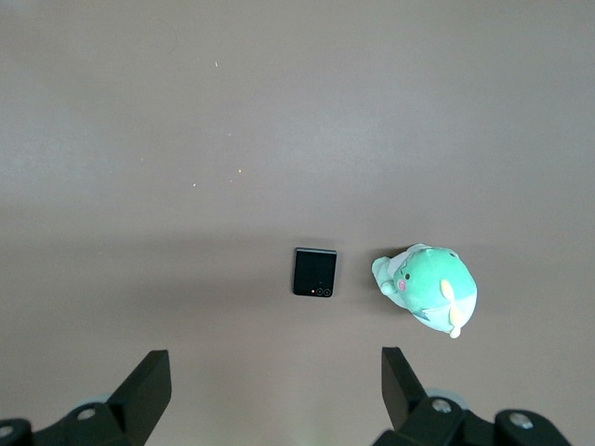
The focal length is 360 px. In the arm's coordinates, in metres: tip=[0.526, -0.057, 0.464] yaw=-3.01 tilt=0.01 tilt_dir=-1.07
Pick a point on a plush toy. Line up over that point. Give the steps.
Plush toy: at (426, 279)
Where the gripper would land: (292, 230)
Gap right in the image ~ 0.175 m
Gap up in the image ~ -0.045 m
Image right, in the arm's axes = (cos(yaw), sin(yaw)) = (cos(-3.01), sin(-3.01)) = (-0.991, -0.131)
Image up, in the arm's axes = (-sin(yaw), cos(yaw)) = (0.131, -0.991)
Move = gap right * image right + gap up * image up = 0.175 * (-0.991, -0.131) + (-0.045) * (0.131, -0.991) = (-0.179, 0.022) m
Target = tip + move = (0.526, -0.057) + (-0.179, 0.022) = (0.347, -0.035) m
Distance to move = sqrt((-0.179)**2 + 0.022**2) = 0.180 m
Already lined up (within 0.02 m)? 0.180 >= 0.02, so no
